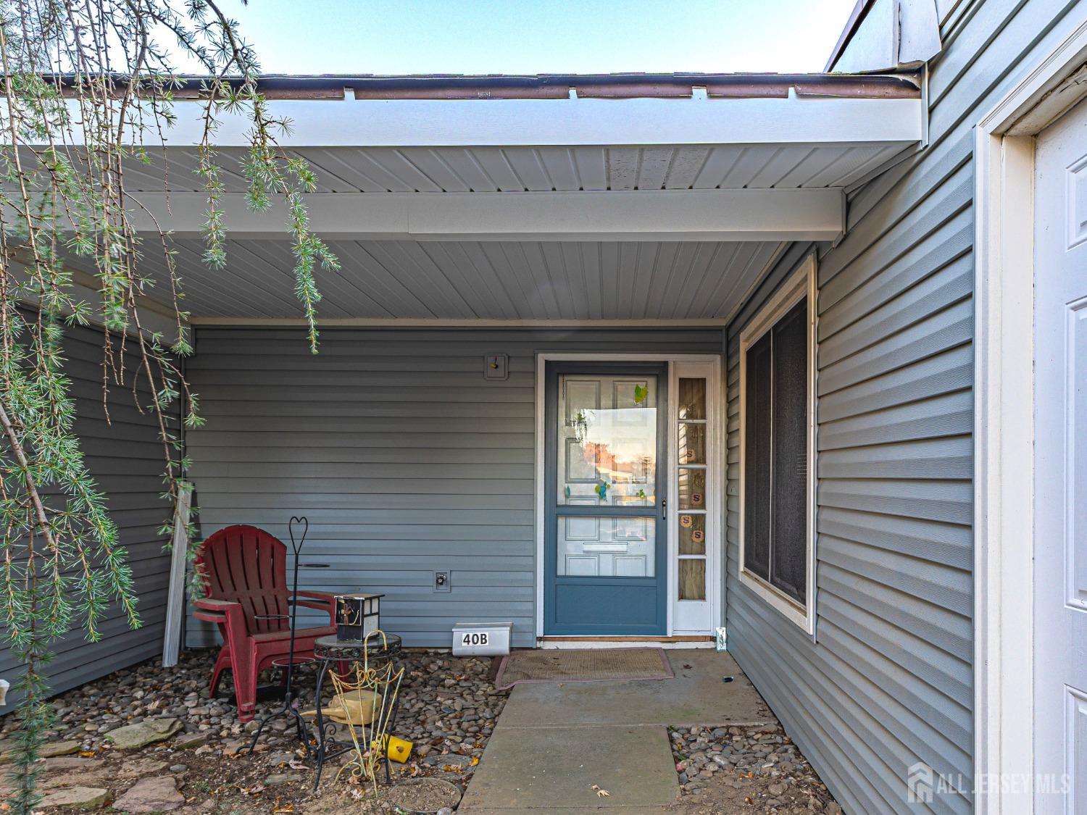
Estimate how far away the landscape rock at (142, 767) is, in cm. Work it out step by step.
Edges: (117, 772), (168, 764)
Real size ~ 22.9 cm
Size in the image = sqrt((168 - 117)**2 + (772 - 764)**2) = 52 px
Focal length ~ 690 px
Depth = focal length * real size / size in the image = 690 * 22.9 / 52 = 303.9 cm
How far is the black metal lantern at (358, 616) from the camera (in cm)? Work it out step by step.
Edges: (358, 592), (358, 640)
Real size ~ 21.6 cm
Size in the image = 640 - 592 = 48 px
Depth = focal length * real size / size in the image = 690 * 21.6 / 48 = 310.5 cm
